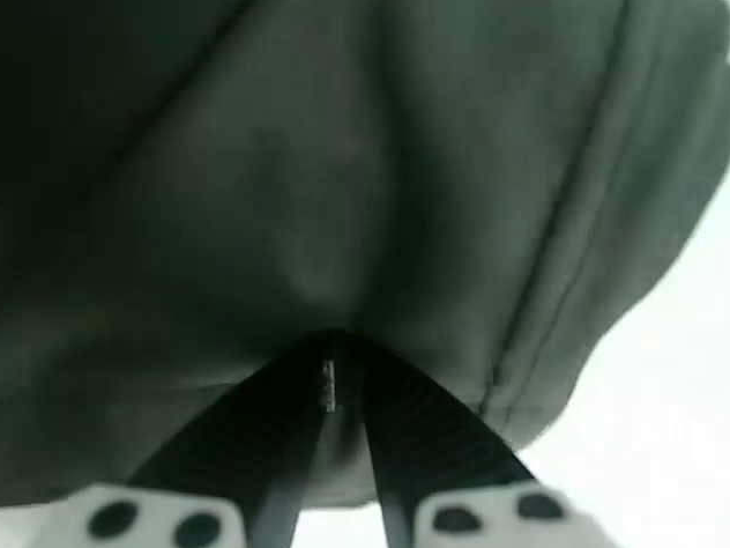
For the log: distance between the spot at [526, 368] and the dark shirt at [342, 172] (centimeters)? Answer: 7.2
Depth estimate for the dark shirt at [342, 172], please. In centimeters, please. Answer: 11.6
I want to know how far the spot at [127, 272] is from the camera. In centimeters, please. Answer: 12.8
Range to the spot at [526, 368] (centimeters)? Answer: 13.9
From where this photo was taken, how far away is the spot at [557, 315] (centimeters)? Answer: 12.9
